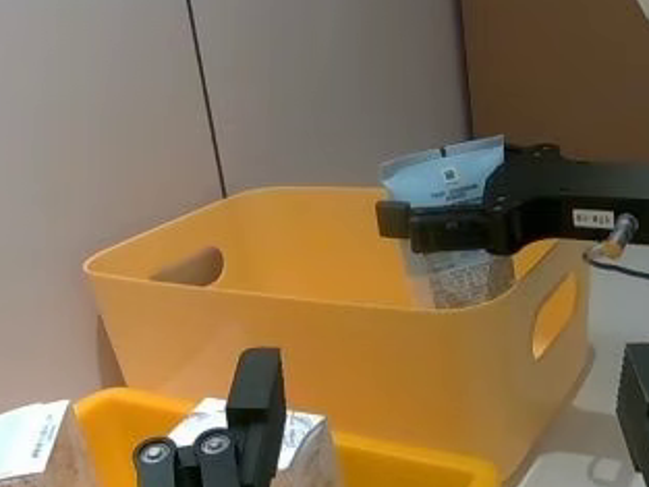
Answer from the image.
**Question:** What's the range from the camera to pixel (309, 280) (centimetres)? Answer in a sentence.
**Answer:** The range from the camera to pixel (309, 280) is 68.5 centimetres.

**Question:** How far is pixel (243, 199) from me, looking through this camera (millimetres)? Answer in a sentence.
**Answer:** Pixel (243, 199) appears at a camera distance of 674 millimetres.

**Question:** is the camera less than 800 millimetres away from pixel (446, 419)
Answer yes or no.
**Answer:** Yes.

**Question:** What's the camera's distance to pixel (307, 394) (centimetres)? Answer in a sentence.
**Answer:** Relative to the camera, pixel (307, 394) sits at a depth of 46.2 centimetres.

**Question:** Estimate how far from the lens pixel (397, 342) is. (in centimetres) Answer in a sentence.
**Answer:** Pixel (397, 342) lies at roughly 41.0 centimetres from the camera.

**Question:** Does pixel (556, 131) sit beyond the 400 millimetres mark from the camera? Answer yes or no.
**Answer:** Yes.

